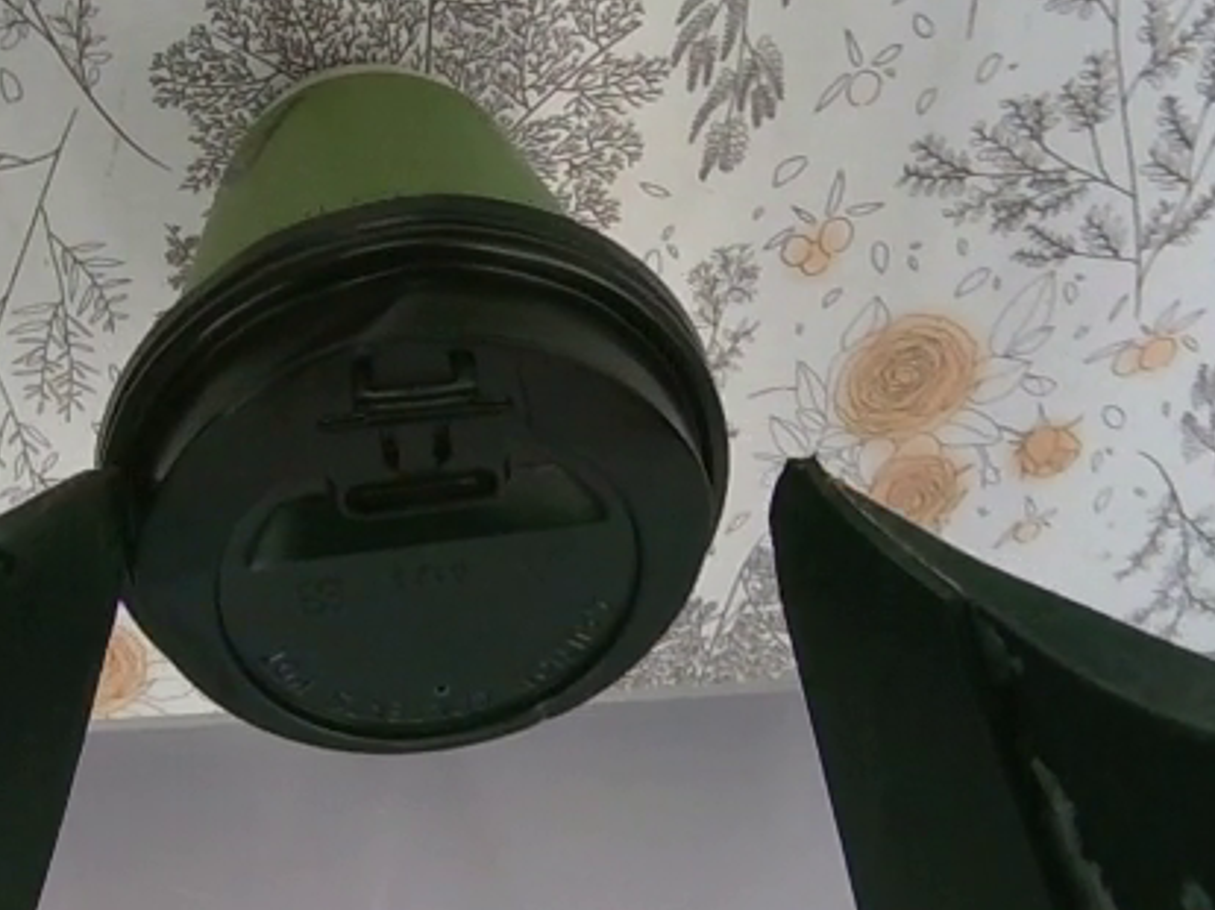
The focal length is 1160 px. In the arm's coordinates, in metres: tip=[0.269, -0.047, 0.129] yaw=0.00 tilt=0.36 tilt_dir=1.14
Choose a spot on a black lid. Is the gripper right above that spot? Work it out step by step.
Black lid: pixel (415, 444)
Spot straight below the gripper: (448, 481)
Gap right in the picture ≈ -0.005 m
Gap up in the picture ≈ 0.014 m
Picture right, in the arm's axes = (cos(yaw), sin(yaw)) = (cos(0.00), sin(0.00)) = (1.000, 0.000)
Picture up, in the arm's axes = (-sin(yaw), cos(yaw)) = (0.000, 1.000)
Move = gap right × picture right + gap up × picture up = -0.005 × (1.000, 0.000) + 0.014 × (0.000, 1.000) = (-0.005, 0.014) m
Goal = tip + move = (0.269, -0.047) + (-0.005, 0.014) = (0.264, -0.033) m
Distance to move = √((-0.005)² + 0.014²) = 0.015 m
Lined up (within 0.02 m)? 0.015 < 0.02, so yes
